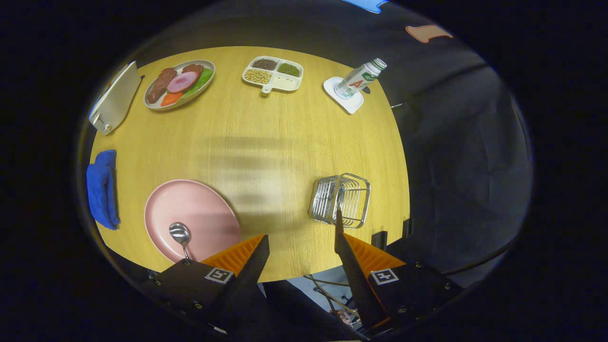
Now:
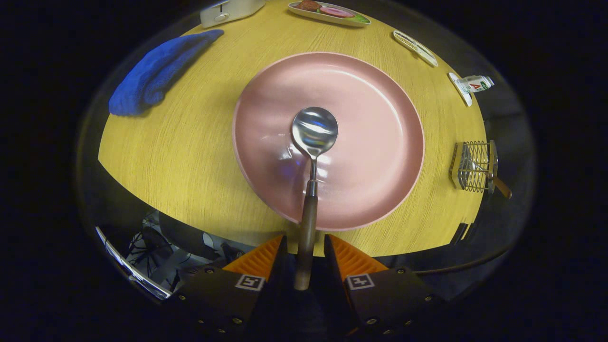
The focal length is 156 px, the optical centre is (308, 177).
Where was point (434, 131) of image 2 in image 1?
[275, 184]
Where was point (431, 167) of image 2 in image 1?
[278, 217]
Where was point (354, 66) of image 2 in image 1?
[179, 180]
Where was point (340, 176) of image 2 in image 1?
[201, 248]
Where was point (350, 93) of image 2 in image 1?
[185, 200]
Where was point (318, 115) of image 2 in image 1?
[175, 224]
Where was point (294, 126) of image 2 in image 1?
[170, 231]
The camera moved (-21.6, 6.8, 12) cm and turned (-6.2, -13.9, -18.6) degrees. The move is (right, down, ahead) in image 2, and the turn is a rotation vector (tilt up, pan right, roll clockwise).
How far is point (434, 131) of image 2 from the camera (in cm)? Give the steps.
In image 1: (275, 184)
Lens distortion: too large to triangulate
Estimated depth ~ 20.1 cm
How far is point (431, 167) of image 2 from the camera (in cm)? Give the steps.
In image 1: (278, 217)
Lens distortion: too large to triangulate
Estimated depth ~ 20.3 cm
